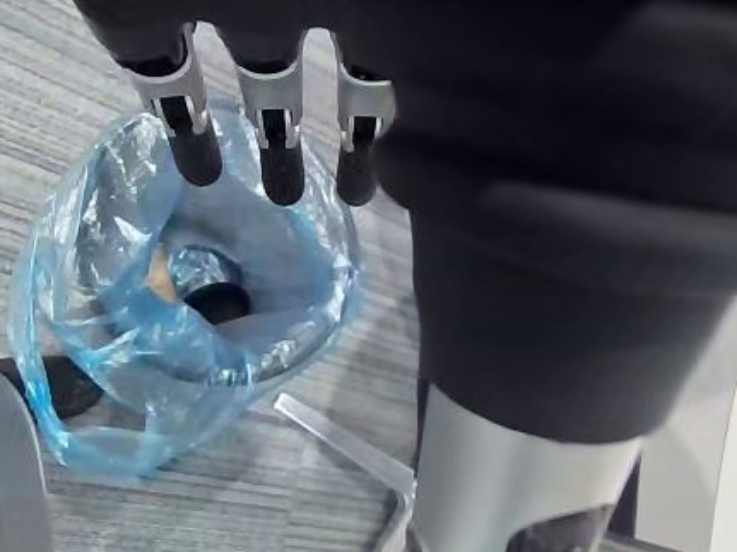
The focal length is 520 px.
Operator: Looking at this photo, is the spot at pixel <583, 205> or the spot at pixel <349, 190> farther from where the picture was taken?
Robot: spot at pixel <349, 190>
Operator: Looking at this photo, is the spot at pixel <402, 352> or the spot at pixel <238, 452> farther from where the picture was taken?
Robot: spot at pixel <402, 352>
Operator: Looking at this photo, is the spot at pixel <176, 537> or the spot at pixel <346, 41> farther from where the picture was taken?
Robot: spot at pixel <176, 537>
